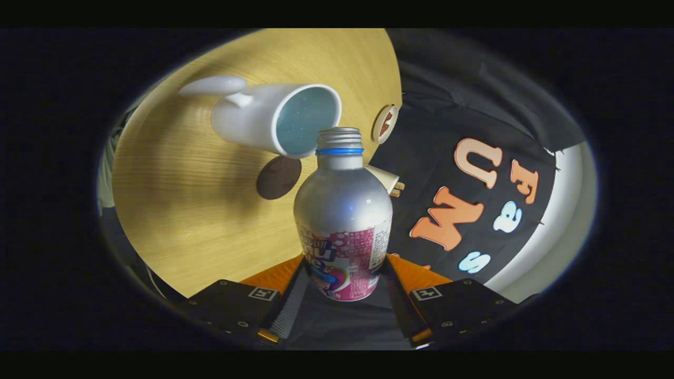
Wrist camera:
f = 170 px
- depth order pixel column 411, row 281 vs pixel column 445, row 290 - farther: pixel column 411, row 281
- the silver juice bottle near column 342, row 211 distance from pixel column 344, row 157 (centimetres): 4
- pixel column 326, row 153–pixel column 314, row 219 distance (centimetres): 5
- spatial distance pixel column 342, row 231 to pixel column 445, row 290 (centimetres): 7
